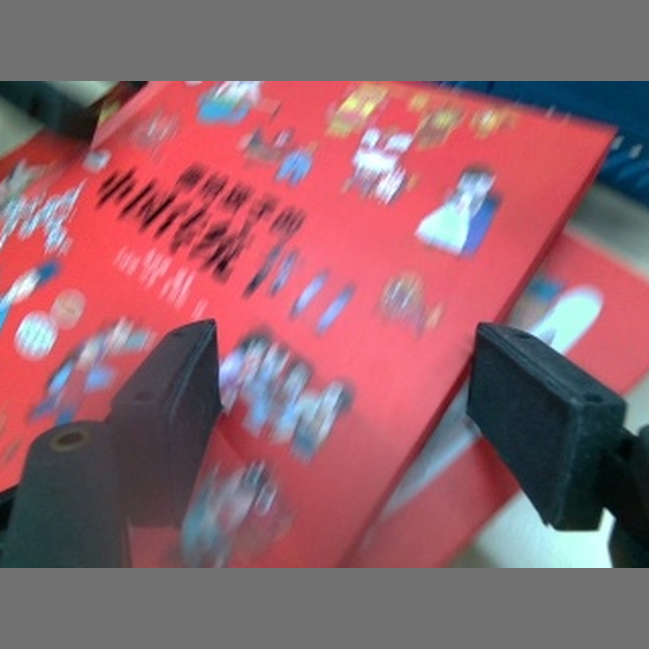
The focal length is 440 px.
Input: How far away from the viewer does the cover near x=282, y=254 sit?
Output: 5 inches
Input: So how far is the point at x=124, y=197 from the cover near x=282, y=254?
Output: 3 inches
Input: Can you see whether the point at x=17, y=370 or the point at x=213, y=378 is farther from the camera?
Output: The point at x=17, y=370
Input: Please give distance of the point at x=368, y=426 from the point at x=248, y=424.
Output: 1 inch
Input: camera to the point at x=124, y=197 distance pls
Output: 6 inches
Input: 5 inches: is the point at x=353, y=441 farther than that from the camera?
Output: No
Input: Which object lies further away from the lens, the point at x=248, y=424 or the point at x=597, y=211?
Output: The point at x=597, y=211
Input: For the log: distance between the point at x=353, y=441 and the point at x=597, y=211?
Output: 5 inches
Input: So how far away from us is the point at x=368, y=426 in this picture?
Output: 4 inches
